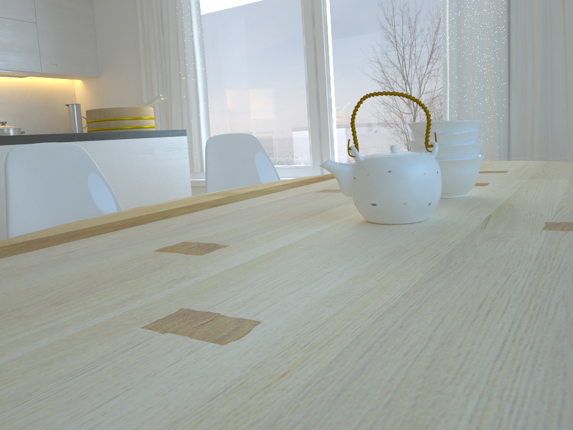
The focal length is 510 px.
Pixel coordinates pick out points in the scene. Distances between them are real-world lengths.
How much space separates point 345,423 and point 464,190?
85 centimetres

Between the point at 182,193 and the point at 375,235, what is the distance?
2376 mm

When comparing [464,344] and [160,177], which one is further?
[160,177]

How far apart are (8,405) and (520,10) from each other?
125 inches

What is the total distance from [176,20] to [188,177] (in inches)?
69.7

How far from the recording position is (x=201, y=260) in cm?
65

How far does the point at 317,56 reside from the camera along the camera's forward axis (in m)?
3.65

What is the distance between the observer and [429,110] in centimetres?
333

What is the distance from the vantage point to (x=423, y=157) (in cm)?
78

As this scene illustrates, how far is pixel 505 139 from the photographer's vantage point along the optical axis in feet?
9.56

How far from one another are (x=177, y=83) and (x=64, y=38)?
1.23 m

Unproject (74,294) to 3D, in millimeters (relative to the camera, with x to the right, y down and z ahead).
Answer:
(-221, 82, 533)

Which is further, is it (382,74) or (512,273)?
(382,74)

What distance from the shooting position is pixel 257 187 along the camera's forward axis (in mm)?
1520

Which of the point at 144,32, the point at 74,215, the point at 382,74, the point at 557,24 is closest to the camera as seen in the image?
the point at 74,215

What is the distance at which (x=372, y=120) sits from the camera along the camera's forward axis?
3.55 meters

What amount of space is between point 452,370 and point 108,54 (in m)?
4.99

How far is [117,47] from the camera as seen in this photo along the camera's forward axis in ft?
15.2

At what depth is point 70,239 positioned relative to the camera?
86cm

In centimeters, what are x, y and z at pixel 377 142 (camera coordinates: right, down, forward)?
(64, -51, 356)

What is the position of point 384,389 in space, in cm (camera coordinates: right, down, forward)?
(6, 10, 30)

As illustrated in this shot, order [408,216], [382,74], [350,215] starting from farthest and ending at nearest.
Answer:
[382,74]
[350,215]
[408,216]

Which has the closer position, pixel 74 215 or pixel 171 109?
pixel 74 215
